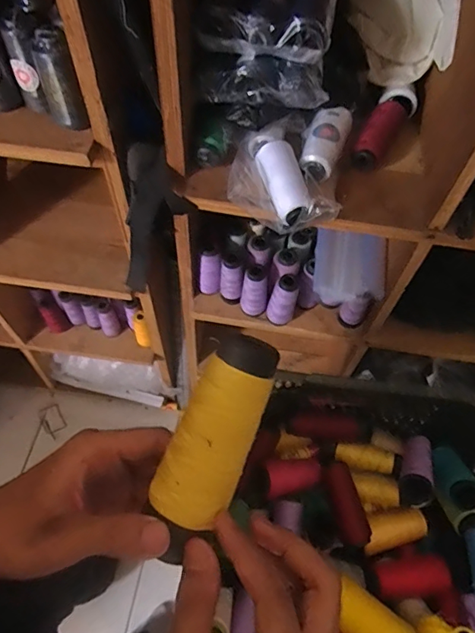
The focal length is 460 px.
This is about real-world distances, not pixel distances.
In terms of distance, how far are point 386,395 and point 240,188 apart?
344mm

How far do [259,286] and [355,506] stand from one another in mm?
370

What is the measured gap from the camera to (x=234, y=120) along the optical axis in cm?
57.9

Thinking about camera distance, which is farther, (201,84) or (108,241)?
(108,241)

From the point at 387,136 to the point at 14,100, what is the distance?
48.6 cm

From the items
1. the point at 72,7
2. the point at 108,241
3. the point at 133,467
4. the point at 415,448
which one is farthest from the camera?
the point at 108,241

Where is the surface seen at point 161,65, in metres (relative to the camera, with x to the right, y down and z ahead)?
(-0.079, -0.262, 0.481)

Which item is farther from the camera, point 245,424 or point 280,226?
point 280,226

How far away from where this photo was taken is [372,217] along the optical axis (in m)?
0.599

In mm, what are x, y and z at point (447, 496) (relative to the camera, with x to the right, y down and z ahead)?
(280, 240, 614)

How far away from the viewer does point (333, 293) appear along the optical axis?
0.739 meters

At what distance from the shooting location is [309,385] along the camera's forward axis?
24.97 inches

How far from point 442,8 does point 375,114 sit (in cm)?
14.8

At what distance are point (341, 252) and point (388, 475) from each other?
0.345 meters

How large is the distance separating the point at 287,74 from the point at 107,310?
0.688 m

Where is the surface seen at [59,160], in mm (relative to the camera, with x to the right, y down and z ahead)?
(-227, -199, 587)

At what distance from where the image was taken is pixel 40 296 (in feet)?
3.387

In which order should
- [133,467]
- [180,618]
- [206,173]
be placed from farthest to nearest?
1. [206,173]
2. [133,467]
3. [180,618]

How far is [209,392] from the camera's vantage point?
0.765 feet

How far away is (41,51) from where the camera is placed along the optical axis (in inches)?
19.76

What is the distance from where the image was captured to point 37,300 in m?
1.036

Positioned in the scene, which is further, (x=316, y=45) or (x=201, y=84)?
(x=201, y=84)

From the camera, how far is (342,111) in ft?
2.018
